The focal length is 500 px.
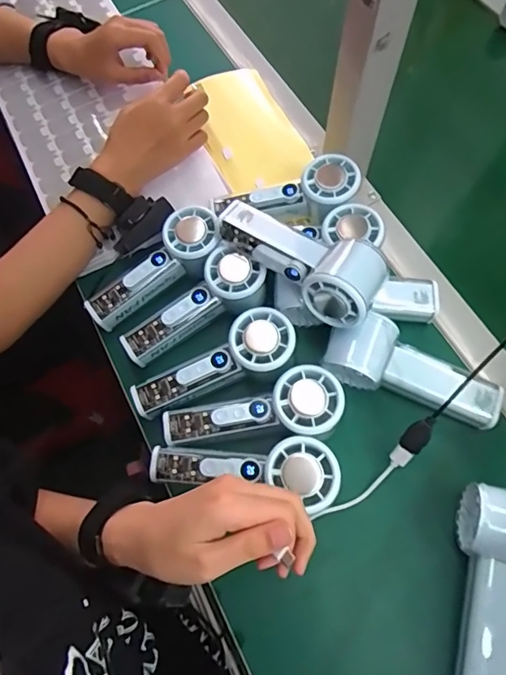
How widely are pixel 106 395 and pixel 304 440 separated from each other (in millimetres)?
785

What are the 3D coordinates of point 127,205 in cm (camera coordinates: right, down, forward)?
(-12.8, -13.5, 49.8)

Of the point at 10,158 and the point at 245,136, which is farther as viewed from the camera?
the point at 10,158

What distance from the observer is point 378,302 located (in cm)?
46.9

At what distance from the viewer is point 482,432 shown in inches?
17.59

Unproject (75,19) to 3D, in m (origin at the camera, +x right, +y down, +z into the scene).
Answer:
(-0.217, -0.390, 0.578)

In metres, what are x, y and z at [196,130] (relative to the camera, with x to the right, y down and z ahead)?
(-0.061, -0.226, 0.530)

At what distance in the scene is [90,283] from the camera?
540 mm

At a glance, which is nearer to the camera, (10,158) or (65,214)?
(65,214)

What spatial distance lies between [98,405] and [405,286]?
0.824 meters

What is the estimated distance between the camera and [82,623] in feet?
1.079

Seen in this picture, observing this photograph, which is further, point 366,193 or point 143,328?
point 366,193

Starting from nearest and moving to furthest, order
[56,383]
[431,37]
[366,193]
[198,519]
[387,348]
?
[198,519] → [387,348] → [366,193] → [431,37] → [56,383]

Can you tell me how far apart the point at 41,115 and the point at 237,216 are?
0.337m

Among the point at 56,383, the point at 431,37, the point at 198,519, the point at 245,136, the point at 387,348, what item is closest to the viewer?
the point at 198,519

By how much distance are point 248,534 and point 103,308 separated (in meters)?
0.267

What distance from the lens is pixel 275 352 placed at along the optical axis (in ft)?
1.418

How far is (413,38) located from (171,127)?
1.843 ft

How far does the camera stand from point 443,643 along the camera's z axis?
1.350ft

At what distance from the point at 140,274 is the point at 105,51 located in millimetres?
277

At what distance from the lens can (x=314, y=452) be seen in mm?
404

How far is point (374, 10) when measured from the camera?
1.182 feet

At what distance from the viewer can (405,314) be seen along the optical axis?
0.477 metres
